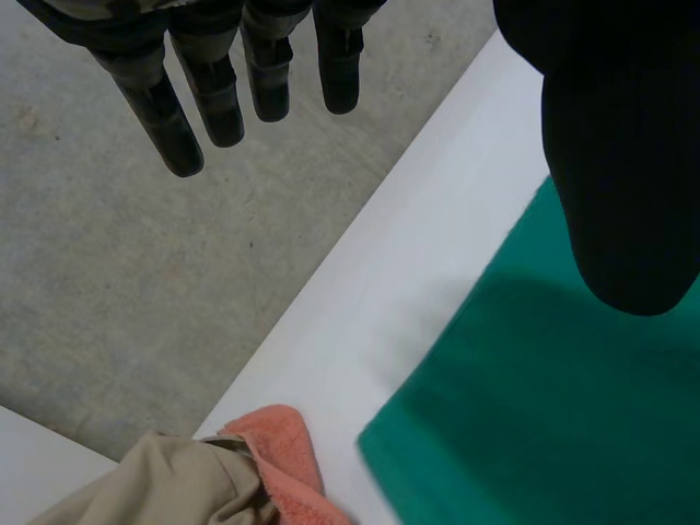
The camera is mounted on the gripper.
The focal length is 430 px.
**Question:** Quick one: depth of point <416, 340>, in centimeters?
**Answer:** I'd estimate 29 centimeters.

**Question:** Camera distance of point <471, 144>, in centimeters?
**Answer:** Roughly 43 centimeters from the viewpoint.

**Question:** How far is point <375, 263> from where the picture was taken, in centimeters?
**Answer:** It's 45 centimeters away.

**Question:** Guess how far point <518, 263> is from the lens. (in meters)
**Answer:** I'd estimate 0.24 meters.

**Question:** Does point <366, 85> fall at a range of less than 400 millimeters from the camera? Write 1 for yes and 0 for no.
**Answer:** 0

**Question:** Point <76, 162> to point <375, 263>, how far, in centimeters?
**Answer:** 42 centimeters

